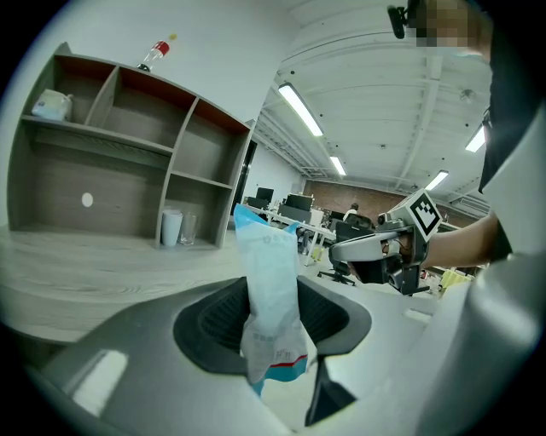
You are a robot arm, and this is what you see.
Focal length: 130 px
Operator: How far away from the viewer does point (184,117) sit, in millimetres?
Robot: 375 mm
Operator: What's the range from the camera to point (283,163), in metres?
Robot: 4.653 m
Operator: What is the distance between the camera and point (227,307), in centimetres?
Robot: 6.3 cm
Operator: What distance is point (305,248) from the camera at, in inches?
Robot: 120.5 in
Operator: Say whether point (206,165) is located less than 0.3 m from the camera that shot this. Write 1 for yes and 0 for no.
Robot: 0
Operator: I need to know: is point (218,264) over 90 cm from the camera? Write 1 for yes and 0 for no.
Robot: 0
